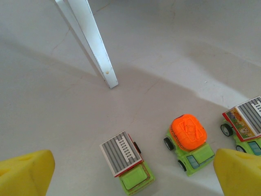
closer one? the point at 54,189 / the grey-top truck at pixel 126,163 The grey-top truck at pixel 126,163.
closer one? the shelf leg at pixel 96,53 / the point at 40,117 The shelf leg at pixel 96,53.
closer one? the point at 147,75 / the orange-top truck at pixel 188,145 The orange-top truck at pixel 188,145.
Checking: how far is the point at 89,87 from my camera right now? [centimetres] 20.2 centimetres.
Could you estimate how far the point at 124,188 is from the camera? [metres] 0.139 metres.
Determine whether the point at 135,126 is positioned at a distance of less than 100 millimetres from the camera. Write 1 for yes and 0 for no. 0
